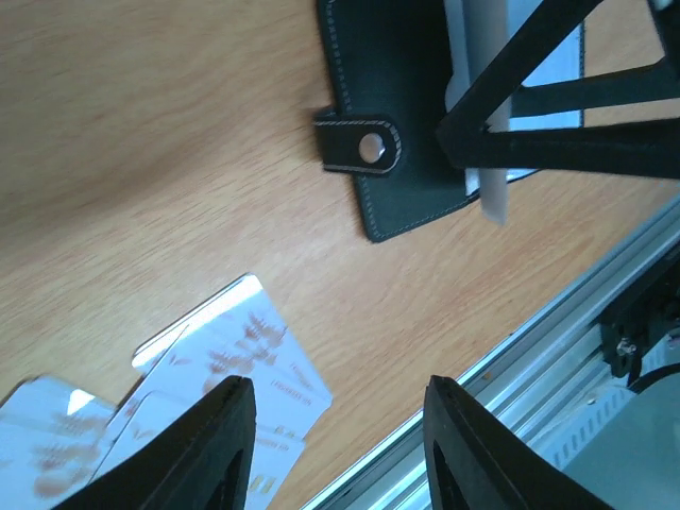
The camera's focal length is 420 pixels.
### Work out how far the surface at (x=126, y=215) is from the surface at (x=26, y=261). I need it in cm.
roughly 3.4 cm

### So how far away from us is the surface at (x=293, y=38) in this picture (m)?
Somewhere near 0.157 m.

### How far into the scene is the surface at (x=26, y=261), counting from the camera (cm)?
13.5 cm, roughly.

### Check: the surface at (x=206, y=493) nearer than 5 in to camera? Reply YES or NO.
YES

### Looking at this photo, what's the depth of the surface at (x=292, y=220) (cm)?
17.6 cm.

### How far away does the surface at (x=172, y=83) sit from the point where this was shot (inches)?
Looks like 5.6 in.

